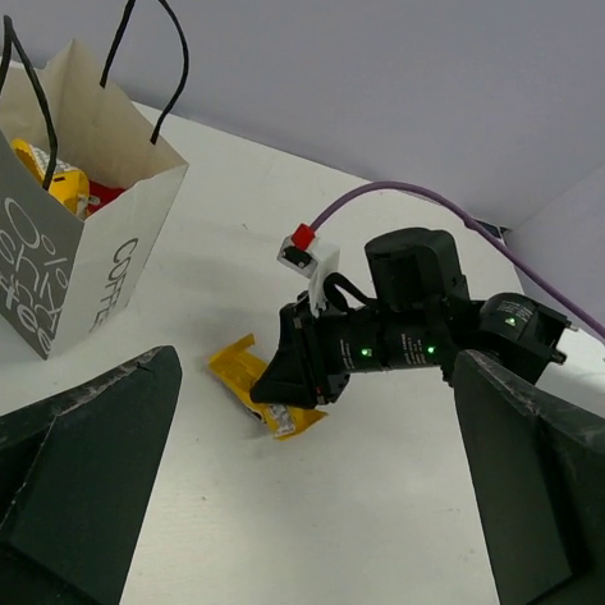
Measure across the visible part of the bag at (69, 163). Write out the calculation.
Real size ~ 25.3 cm
Edges: (64, 349), (73, 41)
Apparent size = sqrt((73 - 64)**2 + (349 - 41)**2) = 308 px
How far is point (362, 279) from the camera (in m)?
0.741
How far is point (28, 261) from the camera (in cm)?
36.9
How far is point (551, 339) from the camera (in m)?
0.382
